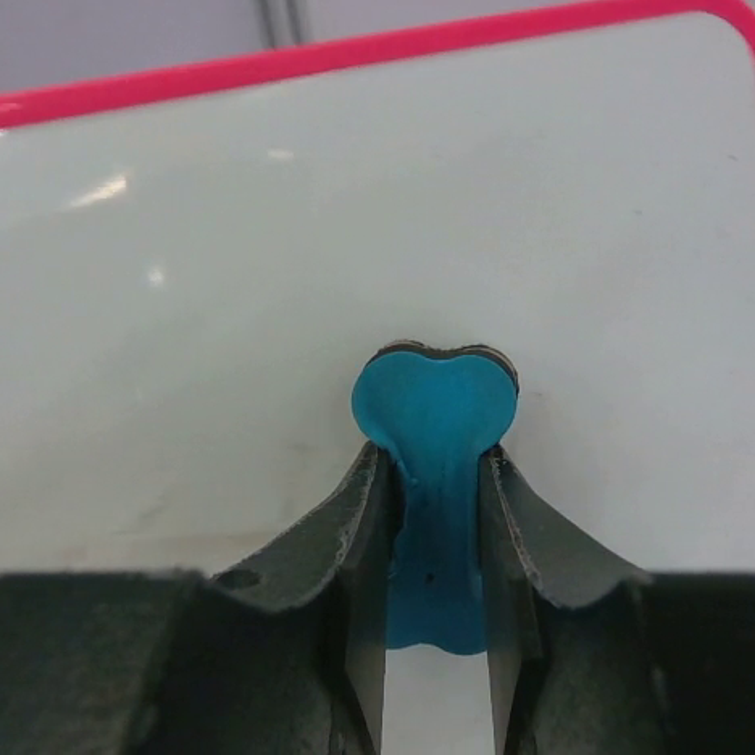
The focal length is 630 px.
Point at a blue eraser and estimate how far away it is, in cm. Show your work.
Location: (436, 412)
Edges: (411, 644), (439, 354)
Span in the image = √((439 - 411)² + (644 - 354)²) = 291 px
Actual span ≈ 6.3 cm
Distance from the camera = focal length · actual span / span in the image = 630 · 6.3 / 291 = 13.6 cm
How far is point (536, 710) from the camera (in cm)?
6.8
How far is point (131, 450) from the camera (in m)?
0.16
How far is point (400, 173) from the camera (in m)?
0.14
